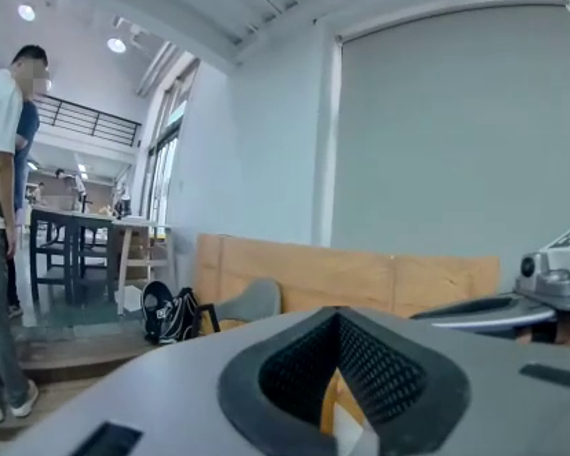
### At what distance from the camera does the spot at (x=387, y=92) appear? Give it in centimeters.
97.6

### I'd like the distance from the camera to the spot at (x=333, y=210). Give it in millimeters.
1203

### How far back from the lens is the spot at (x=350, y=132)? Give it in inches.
45.0

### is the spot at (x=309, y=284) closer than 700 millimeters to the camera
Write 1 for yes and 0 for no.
0

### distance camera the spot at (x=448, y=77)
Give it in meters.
0.728

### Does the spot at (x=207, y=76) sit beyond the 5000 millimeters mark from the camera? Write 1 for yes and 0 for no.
0

